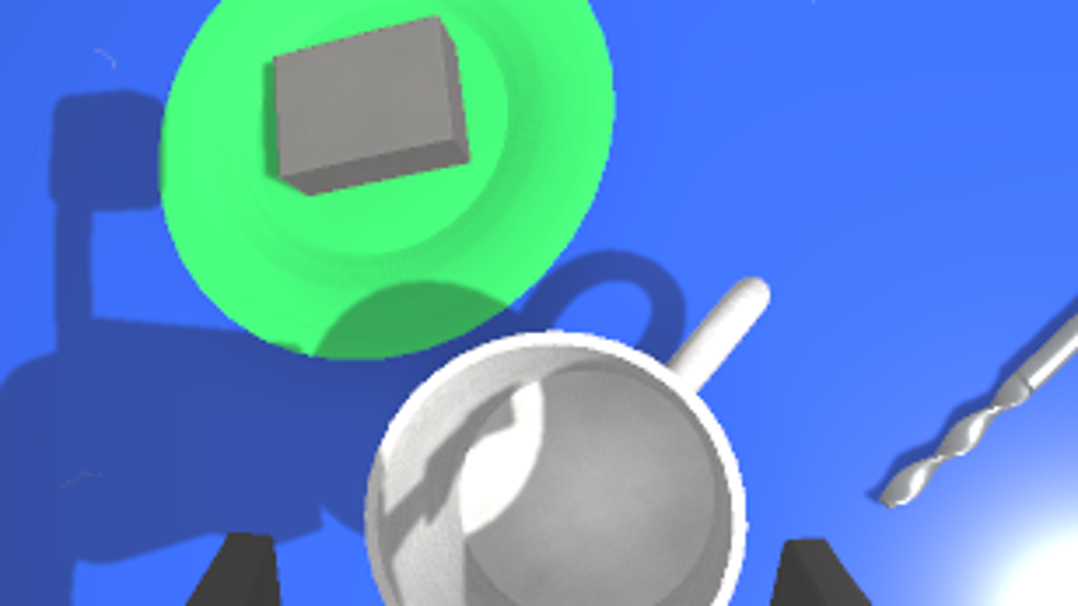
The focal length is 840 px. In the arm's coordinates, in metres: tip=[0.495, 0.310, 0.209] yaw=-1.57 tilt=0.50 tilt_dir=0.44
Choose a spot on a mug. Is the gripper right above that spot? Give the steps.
Mug: at (561, 513)
Where the gripper would land: (595, 516)
Gap right in the picture ≈ -0.011 m
Gap up in the picture ≈ 0.001 m
Picture right, in the arm's axes = (cos(yaw), sin(yaw)) = (cos(-1.57), sin(-1.57)) = (0.001, -1.000)
Picture up, in the arm's axes = (-sin(yaw), cos(yaw)) = (1.000, 0.001)
Move = gap right × picture right + gap up × picture up = -0.011 × (0.001, -1.000) + 0.001 × (1.000, 0.001) = (0.001, 0.011) m
Goal = tip + move = (0.495, 0.310) + (0.001, 0.011) = (0.496, 0.321) m
Length of the move = √(0.001² + 0.011²) = 0.011 m
Lined up (within 0.02 m)? 0.011 < 0.02, so yes
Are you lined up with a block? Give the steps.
Block: at (369, 106)
Where the gripper would land: (595, 516)
Gap right in the picture ≈ -0.073 m
Gap up in the picture ≈ 0.132 m
Picture right, in the arm's axes = (cos(yaw), sin(yaw)) = (cos(-1.57), sin(-1.57)) = (0.001, -1.000)
Picture up, in the arm's axes = (-sin(yaw), cos(yaw)) = (1.000, 0.001)
Move = gap right × picture right + gap up × picture up = -0.073 × (0.001, -1.000) + 0.132 × (1.000, 0.001) = (0.132, 0.073) m
Goal = tip + move = (0.495, 0.310) + (0.132, 0.073) = (0.627, 0.383) m
Length of the move = √(0.132² + 0.073²) = 0.151 m
Lined up (within 0.02 m)? 0.151 ≥ 0.02, so no
